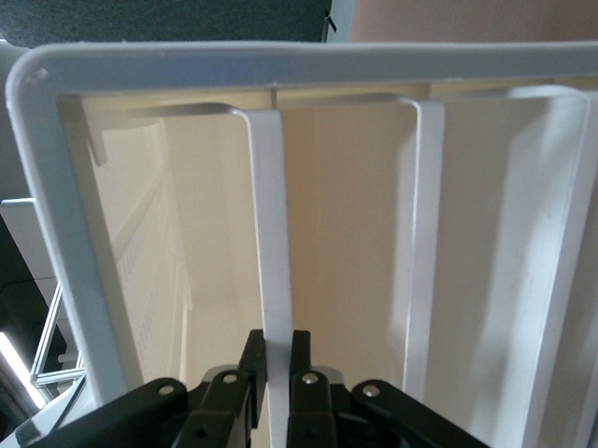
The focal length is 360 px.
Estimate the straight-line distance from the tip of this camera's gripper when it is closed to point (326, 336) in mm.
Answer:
34

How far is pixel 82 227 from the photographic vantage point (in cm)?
11.8

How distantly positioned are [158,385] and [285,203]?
0.072 meters

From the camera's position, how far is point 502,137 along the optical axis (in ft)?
0.580

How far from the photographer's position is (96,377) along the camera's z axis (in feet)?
0.439

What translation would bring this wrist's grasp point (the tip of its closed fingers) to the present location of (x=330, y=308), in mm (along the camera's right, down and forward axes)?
(25, -21, 23)

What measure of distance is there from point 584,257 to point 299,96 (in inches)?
6.89

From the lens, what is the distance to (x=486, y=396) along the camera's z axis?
0.215m

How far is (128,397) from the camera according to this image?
0.107m

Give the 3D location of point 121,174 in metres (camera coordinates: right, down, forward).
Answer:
(-0.092, -0.027, 0.183)

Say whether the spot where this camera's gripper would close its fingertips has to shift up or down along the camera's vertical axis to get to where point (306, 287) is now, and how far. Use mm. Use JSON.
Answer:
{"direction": "up", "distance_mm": 32}

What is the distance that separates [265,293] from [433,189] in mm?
81

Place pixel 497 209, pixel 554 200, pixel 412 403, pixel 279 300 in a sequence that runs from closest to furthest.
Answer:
pixel 412 403
pixel 279 300
pixel 554 200
pixel 497 209

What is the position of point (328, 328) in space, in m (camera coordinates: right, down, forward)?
(0.014, 0.052, 0.188)

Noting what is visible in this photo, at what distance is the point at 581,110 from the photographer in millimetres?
149

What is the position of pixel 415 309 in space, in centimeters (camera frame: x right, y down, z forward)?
(5.1, 3.7, 16.2)

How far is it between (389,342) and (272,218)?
99 millimetres

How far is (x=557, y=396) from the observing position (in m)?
0.221

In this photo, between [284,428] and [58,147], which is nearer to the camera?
[58,147]

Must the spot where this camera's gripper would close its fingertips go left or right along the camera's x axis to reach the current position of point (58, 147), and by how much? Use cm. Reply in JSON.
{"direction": "left", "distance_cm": 6.2}

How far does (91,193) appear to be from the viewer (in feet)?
0.405

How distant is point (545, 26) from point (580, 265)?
0.179 metres

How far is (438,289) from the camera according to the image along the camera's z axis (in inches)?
7.76

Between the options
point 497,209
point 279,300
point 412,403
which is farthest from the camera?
point 497,209

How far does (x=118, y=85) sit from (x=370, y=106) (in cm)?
10.0

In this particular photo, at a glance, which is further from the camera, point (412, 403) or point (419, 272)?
point (419, 272)
